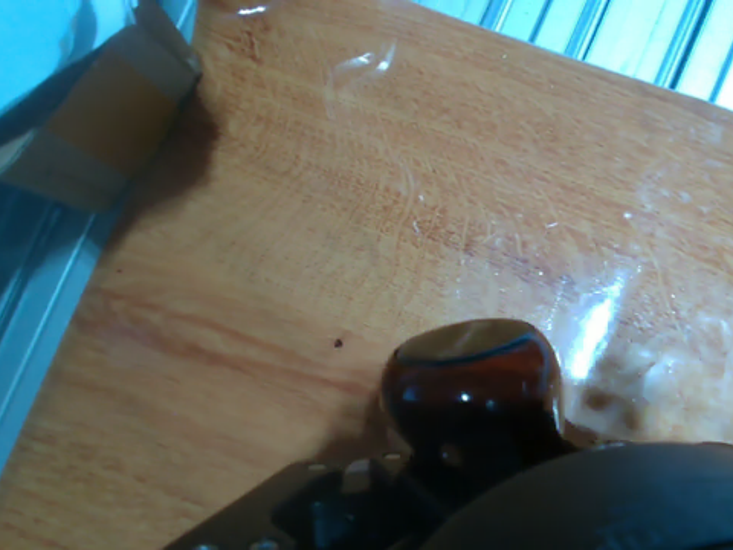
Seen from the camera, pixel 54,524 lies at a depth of 35.8 cm.
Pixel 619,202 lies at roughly 33.1 cm from the camera.
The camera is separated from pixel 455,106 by 35.1 cm.
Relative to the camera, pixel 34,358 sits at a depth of 37.4 cm.
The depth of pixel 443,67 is 35.5 cm.
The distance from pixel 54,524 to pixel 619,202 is 32.8 cm.
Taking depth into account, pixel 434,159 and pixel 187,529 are 22.3 cm apart.
